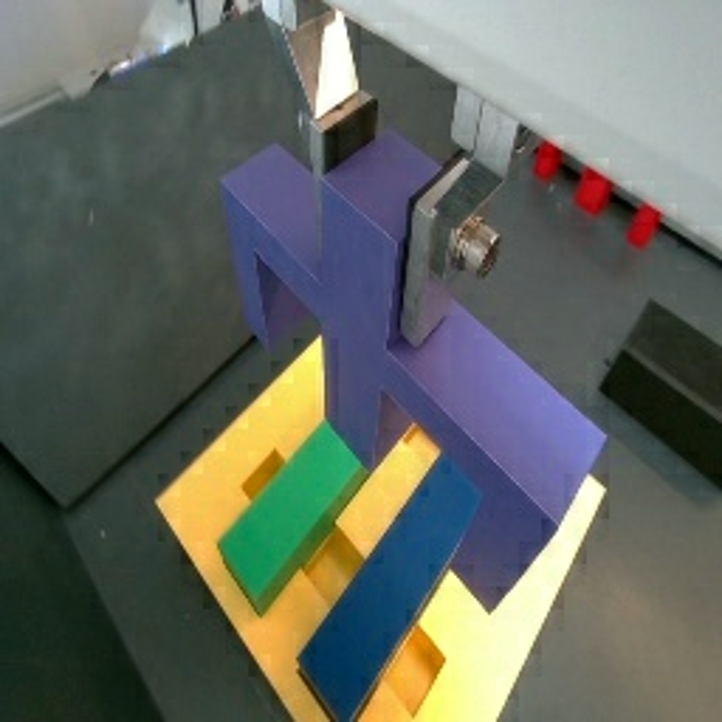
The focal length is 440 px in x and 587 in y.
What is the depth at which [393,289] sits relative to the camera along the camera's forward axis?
126 mm

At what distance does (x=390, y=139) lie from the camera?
0.14m

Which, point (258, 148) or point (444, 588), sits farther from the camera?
point (258, 148)

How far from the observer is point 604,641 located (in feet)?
1.05

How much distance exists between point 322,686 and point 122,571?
0.19 m

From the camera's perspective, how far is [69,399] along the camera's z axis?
1.158ft

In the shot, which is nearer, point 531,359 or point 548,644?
point 548,644

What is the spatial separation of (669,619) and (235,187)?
0.38 metres

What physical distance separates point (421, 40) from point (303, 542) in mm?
237

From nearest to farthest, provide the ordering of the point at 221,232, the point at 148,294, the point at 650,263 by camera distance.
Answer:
the point at 148,294
the point at 221,232
the point at 650,263

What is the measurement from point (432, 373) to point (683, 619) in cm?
32.8

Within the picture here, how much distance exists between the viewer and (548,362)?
442mm

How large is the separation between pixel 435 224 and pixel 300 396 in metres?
0.26

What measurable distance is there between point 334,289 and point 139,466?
0.995 ft

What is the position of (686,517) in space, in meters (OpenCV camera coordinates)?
(0.282, 0.097, 0.369)

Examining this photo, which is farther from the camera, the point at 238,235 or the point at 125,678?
the point at 125,678

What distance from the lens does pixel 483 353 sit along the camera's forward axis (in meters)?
0.14

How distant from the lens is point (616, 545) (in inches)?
14.00

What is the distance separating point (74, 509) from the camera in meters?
0.36

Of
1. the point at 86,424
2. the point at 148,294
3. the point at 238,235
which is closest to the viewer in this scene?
the point at 238,235

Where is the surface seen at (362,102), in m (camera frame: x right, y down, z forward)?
(0.003, -0.059, 0.132)

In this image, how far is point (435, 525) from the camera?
27.6cm

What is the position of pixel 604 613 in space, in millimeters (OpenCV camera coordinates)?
(191, 142, 331)
